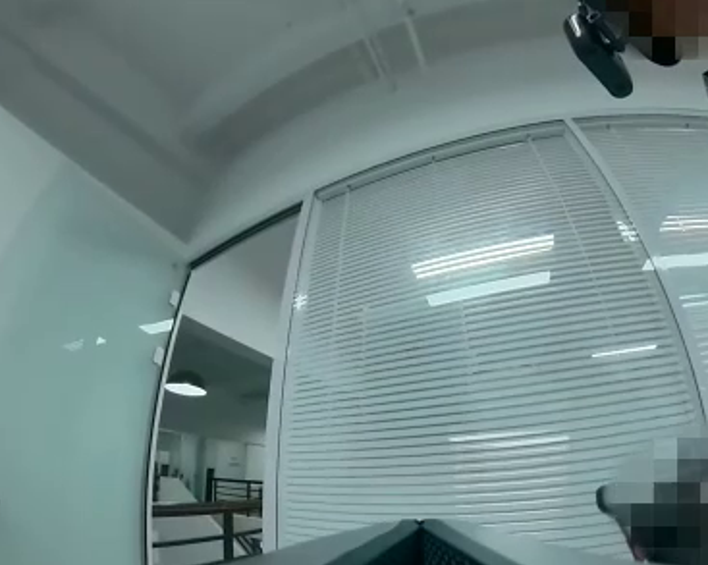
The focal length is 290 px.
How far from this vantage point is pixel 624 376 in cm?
44.6

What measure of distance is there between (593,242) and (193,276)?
1960 mm

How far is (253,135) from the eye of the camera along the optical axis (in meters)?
2.286

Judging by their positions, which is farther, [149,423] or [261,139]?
[261,139]

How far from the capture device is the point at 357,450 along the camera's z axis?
65.1 cm

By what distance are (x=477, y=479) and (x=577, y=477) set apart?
21.8cm

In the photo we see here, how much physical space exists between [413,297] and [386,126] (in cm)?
98.6

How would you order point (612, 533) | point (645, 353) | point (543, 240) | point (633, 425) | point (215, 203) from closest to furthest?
point (612, 533), point (633, 425), point (645, 353), point (543, 240), point (215, 203)

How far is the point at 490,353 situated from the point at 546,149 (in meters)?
0.804

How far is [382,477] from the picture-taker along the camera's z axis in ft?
1.913

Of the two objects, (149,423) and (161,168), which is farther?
(161,168)

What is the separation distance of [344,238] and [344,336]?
1.354ft

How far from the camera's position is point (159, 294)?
1.515m

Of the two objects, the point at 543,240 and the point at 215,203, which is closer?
the point at 543,240

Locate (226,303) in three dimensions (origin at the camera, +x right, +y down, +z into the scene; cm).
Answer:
(-94.9, 12.9, 216.4)

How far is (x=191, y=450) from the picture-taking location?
2509mm

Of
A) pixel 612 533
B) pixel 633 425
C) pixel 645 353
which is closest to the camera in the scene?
pixel 612 533

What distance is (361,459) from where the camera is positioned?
0.632 meters

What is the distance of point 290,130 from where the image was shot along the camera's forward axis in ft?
6.631

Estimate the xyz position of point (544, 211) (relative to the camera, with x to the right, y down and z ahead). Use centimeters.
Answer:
(55.4, -24.3, 78.0)

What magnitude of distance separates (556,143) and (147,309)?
1951 mm

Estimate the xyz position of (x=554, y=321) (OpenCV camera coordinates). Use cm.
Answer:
(47.8, 7.1, 59.7)

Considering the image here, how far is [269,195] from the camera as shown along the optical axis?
153.9 cm
